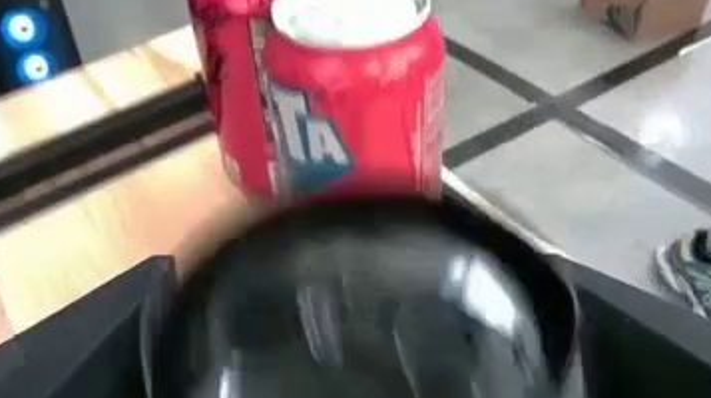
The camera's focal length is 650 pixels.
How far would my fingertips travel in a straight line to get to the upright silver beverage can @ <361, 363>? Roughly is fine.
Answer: The gap is 3 centimetres.
